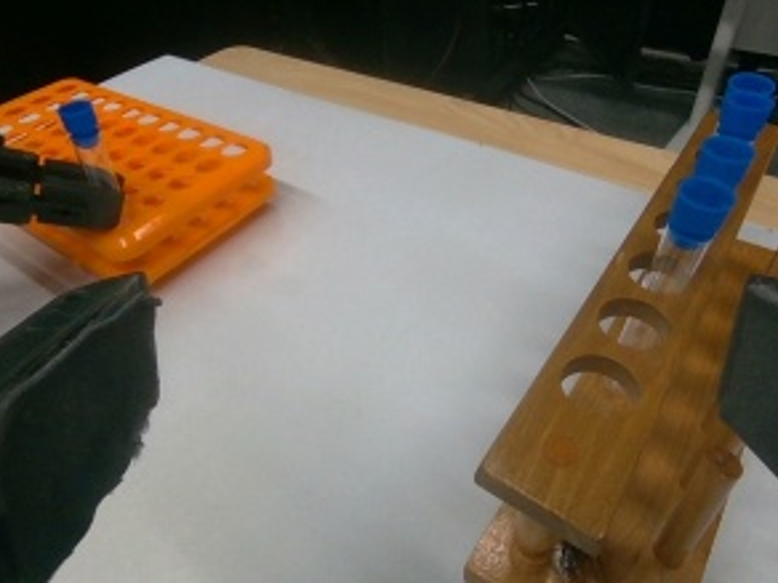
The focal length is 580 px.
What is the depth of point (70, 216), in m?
0.295
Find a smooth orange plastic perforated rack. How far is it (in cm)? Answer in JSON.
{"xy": [193, 166], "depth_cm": 36.1}
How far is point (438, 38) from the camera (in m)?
1.539
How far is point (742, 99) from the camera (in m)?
0.222
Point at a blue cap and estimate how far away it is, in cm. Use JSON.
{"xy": [704, 198], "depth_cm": 18.2}
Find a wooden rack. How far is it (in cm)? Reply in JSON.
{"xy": [611, 469], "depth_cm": 15.2}
